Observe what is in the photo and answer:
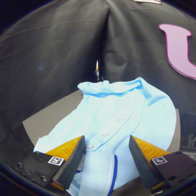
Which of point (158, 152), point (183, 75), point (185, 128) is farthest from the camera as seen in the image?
point (185, 128)

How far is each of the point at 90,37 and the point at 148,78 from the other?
1.193ft

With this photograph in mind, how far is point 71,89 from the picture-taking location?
39.9cm

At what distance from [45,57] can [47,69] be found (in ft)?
0.175

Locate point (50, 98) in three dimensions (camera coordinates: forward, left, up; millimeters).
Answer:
(346, 196, 2)

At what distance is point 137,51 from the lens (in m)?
0.352

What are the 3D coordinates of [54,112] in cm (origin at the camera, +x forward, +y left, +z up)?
(26.6, 14.0, -5.1)

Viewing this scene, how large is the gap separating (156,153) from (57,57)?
1.296 ft

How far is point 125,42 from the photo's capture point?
0.353 m

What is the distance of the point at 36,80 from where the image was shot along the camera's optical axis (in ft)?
0.889

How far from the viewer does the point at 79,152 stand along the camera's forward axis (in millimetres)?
104

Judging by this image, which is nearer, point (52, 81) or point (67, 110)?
point (67, 110)

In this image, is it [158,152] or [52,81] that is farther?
[52,81]

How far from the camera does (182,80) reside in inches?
11.01

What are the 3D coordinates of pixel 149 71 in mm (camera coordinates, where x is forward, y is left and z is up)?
(384, -249, 155)

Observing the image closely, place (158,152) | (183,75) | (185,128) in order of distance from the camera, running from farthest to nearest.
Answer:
(185,128) → (183,75) → (158,152)

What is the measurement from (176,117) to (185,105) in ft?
0.907

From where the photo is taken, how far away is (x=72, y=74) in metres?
0.371

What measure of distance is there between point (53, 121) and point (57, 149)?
0.147 meters

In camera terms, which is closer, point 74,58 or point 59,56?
point 59,56

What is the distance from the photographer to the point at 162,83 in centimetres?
36.8

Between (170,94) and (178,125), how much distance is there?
29.0 centimetres

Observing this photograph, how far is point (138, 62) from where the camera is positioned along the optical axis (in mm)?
389
